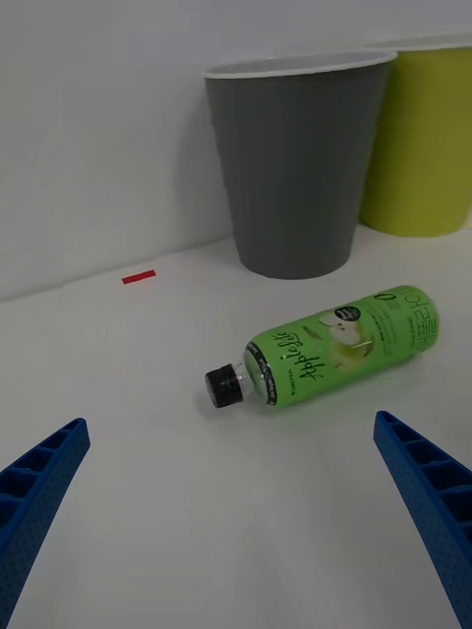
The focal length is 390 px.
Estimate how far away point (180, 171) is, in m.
0.522
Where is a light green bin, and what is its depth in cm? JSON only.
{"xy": [422, 138], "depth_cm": 45.6}
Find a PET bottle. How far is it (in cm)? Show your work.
Pixel: (334, 344)
Edges: (209, 393), (437, 311)
Size in the image = √((437 − 209)² + (393 − 311)²) = 242 px
Actual size ≈ 20.5 cm
Distance from the camera = focal length × actual size ÷ size in the image = 390 × 20.5 ÷ 242 = 33.0 cm
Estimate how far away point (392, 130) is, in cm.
46.9
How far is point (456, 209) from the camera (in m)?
0.516
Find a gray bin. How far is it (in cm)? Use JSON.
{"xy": [295, 167], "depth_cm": 39.4}
